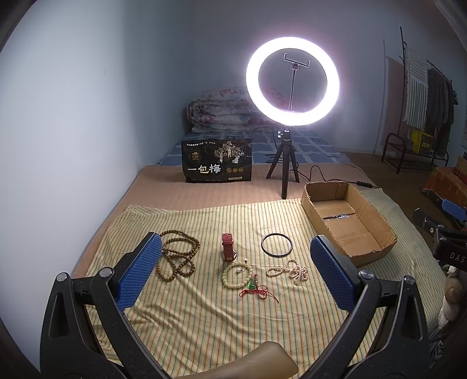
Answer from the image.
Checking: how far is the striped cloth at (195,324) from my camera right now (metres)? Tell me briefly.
The striped cloth at (195,324) sits 0.224 metres from the camera.
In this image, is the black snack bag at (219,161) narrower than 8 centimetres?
no
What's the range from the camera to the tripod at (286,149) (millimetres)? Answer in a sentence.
The distance from the camera to the tripod at (286,149) is 515 millimetres.
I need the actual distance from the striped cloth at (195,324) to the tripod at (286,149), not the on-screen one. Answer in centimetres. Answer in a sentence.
The distance from the striped cloth at (195,324) to the tripod at (286,149) is 49.4 centimetres.
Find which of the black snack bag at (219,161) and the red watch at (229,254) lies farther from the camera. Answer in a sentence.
Comparing the black snack bag at (219,161) with the red watch at (229,254), the object at greater depth is the black snack bag.
